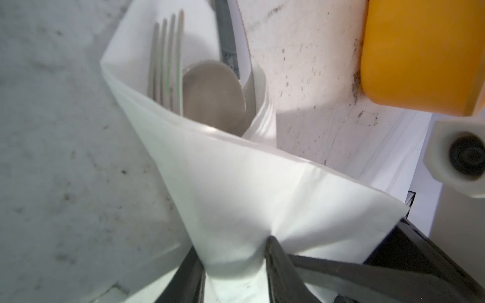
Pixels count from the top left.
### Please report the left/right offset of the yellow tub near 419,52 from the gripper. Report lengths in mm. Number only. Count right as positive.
112

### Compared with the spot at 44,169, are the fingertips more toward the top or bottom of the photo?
bottom

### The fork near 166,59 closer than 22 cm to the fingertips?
yep

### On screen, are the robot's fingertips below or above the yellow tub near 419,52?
below

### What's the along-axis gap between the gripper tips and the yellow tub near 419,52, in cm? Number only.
5.5

